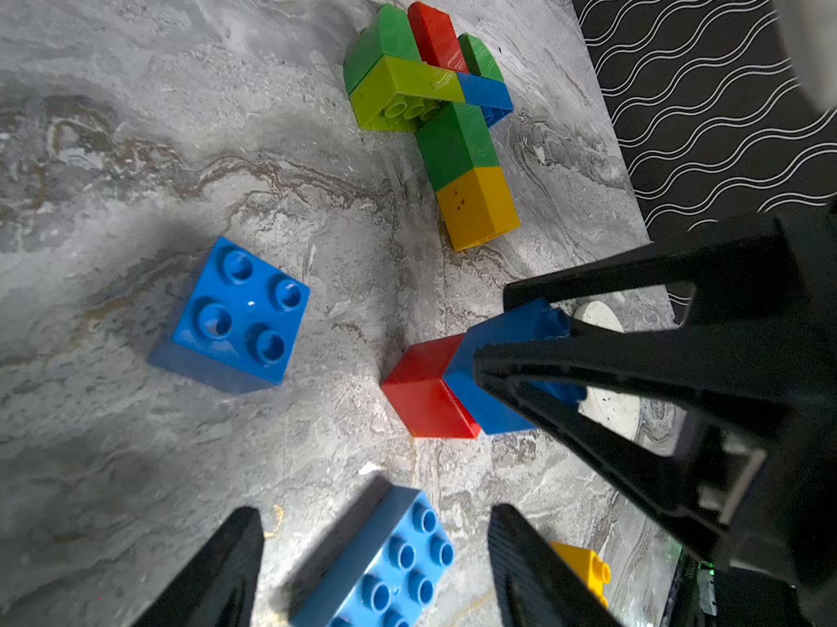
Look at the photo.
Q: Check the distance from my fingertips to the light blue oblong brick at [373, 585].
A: 0.054 metres.
